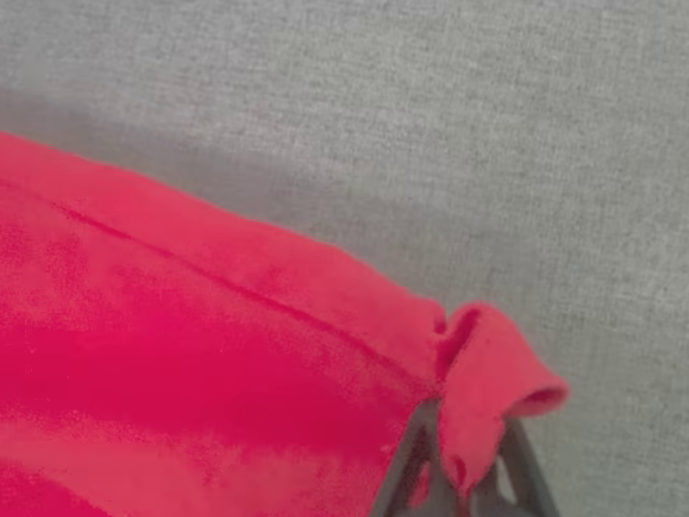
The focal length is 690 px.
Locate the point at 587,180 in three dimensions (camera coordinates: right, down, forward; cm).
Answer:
(6.9, -2.2, 19.0)

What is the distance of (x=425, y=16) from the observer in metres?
0.213

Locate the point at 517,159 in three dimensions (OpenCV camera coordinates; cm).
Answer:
(5.0, -2.8, 19.4)

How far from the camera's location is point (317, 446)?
6.80 inches

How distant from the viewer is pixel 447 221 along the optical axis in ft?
0.629

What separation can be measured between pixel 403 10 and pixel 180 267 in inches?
4.04

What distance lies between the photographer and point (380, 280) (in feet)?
0.577

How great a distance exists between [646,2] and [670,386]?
0.389 feet

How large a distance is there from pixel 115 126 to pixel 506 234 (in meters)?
0.118

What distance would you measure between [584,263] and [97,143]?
144 millimetres

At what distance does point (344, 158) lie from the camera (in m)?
0.201

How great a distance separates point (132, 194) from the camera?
7.59 inches

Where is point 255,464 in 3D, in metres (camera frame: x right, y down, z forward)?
(-0.022, 0.051, 0.174)

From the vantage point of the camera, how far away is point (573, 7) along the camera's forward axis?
0.680ft

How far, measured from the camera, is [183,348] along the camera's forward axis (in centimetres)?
18.3

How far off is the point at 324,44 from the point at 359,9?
0.63 inches

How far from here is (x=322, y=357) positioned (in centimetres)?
17.4

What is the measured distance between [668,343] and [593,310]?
2.2 centimetres
